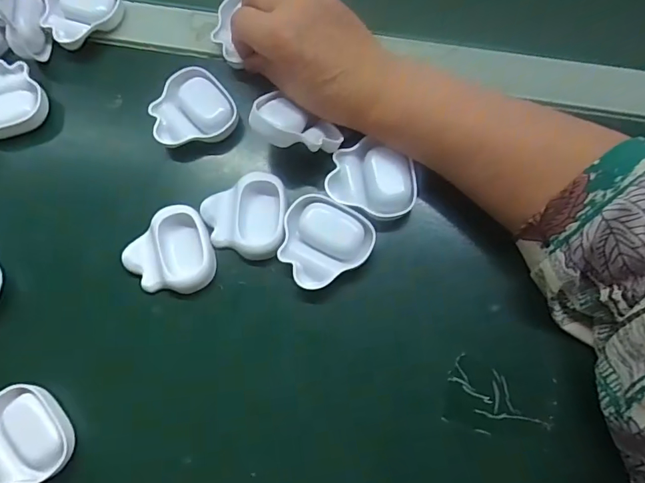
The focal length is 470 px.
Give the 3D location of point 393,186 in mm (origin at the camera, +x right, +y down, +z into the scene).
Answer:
(49, -38, 328)

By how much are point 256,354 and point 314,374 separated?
1.69 inches

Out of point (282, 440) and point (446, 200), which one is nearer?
point (282, 440)

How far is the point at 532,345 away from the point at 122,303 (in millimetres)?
282

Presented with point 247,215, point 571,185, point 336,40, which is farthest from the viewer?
point 247,215

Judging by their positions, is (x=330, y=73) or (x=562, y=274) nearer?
(x=562, y=274)

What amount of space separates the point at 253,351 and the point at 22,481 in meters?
0.164

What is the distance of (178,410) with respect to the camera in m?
0.320

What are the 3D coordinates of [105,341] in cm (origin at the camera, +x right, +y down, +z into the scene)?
(-15.1, 7.0, 32.9)

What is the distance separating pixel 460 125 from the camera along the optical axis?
295 millimetres

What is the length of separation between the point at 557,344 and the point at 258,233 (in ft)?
0.699

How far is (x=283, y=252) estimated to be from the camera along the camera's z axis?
0.325 m

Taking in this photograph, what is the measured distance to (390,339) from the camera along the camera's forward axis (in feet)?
1.036

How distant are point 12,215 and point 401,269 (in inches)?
11.80

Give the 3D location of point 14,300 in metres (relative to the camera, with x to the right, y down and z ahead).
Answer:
(-0.227, 0.043, 0.347)

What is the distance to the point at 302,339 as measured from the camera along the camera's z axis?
0.327 metres

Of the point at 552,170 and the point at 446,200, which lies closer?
the point at 552,170

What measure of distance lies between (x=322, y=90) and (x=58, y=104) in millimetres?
231

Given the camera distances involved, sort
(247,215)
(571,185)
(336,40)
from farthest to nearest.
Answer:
(247,215) → (336,40) → (571,185)

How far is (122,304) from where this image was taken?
13.17 inches

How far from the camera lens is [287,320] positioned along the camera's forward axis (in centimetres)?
33.1

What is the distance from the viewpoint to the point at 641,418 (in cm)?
24.4

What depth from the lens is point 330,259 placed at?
324 millimetres
